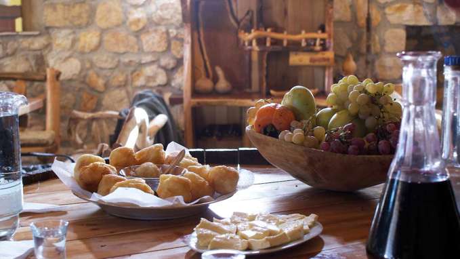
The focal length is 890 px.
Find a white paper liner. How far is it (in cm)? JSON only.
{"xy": [138, 193], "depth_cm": 149.6}
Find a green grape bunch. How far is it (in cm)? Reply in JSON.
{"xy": [366, 100], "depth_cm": 164.6}
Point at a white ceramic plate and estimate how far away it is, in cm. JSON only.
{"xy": [152, 211], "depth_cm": 150.9}
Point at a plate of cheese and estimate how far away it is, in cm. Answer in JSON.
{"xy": [254, 232], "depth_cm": 138.0}
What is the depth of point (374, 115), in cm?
164.7
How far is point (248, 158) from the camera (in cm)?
200.6
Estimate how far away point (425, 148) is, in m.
1.233
